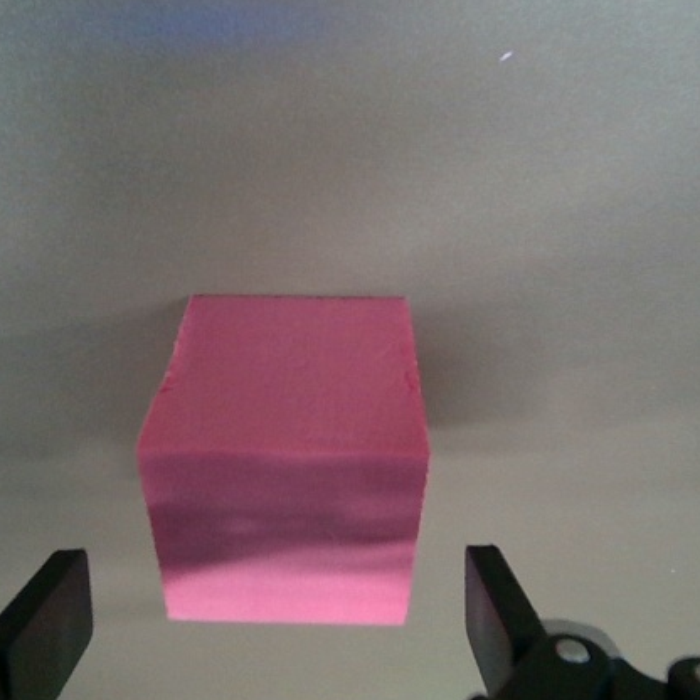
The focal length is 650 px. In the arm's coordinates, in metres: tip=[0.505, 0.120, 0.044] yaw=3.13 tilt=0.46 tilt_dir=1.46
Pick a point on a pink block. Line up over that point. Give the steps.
Pink block: at (285, 461)
Spot straight below the gripper: (279, 556)
Offset right in the picture ≈ 0.004 m
Offset up in the picture ≈ 0.045 m
Picture right, in the arm's axes = (cos(yaw), sin(yaw)) = (cos(3.13), sin(3.13)) = (-1.000, 0.012)
Picture up, in the arm's axes = (-sin(yaw), cos(yaw)) = (-0.012, -1.000)
Move = offset right × picture right + offset up × picture up = 0.004 × (-1.000, 0.012) + 0.045 × (-0.012, -1.000) = (-0.005, -0.045) m
New position = tip + move = (0.505, 0.120) + (-0.005, -0.045) = (0.500, 0.075) m
Length of the move = √((-0.005)² + (-0.045)²) = 0.045 m
Lined up before moving (within 0.02 m)? 0.045 ≥ 0.02, so no
